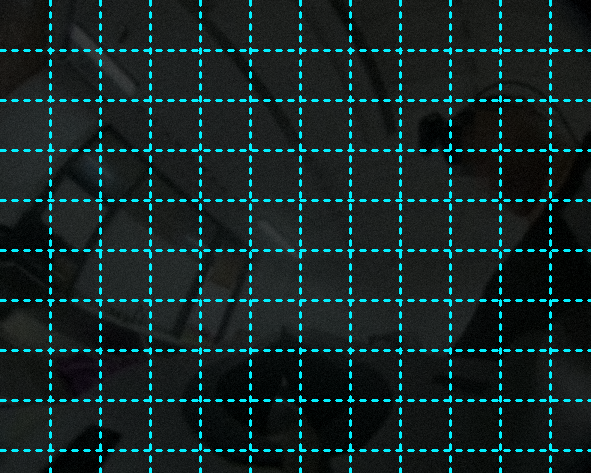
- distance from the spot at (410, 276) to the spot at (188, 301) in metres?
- about 3.8 m
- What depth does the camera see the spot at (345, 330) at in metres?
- about 2.7 m
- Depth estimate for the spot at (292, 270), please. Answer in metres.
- about 3.8 m
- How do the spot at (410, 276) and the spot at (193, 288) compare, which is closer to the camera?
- the spot at (193, 288)
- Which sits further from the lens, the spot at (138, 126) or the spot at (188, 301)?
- the spot at (188, 301)
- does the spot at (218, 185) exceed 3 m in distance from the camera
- no
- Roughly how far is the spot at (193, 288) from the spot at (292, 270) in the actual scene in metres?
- about 2.1 m
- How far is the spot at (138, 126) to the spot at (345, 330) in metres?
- about 4.3 m
